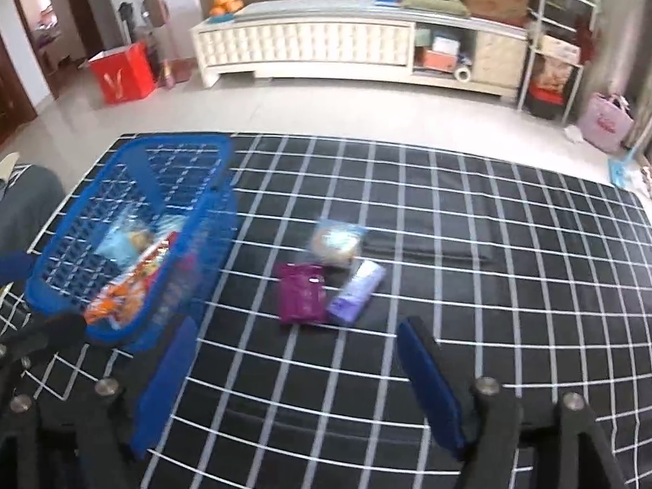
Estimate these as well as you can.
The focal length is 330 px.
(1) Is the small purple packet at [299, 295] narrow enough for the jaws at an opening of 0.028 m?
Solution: no
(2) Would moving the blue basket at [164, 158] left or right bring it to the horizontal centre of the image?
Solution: right
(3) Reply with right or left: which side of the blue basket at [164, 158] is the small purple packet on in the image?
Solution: right
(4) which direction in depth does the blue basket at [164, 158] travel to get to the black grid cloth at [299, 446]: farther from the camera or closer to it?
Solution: closer
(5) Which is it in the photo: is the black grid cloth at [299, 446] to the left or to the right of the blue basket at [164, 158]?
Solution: right
